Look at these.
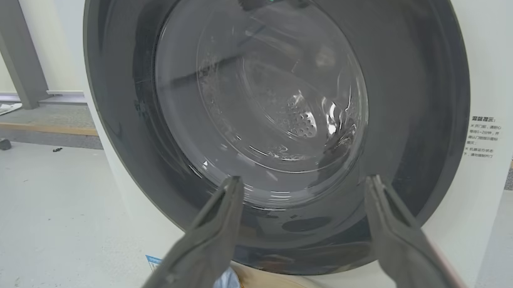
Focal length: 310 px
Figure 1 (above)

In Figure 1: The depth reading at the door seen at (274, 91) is 413 mm.
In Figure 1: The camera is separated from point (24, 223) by 1088 mm.
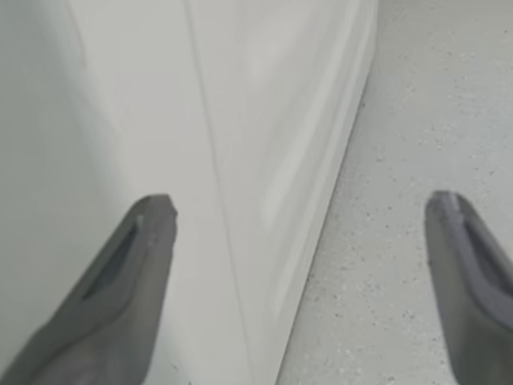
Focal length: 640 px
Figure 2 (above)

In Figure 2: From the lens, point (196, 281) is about 234 mm away.
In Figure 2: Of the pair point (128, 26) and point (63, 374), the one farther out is point (128, 26).
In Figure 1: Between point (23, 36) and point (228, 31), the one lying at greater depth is point (23, 36).
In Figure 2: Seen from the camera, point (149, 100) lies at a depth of 165 mm.
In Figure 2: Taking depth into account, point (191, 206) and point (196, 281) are 35 mm apart.
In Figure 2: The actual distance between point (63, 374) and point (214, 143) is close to 153 mm.
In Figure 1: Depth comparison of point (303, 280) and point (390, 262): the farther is point (303, 280).
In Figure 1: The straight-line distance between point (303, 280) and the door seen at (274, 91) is 288 mm.
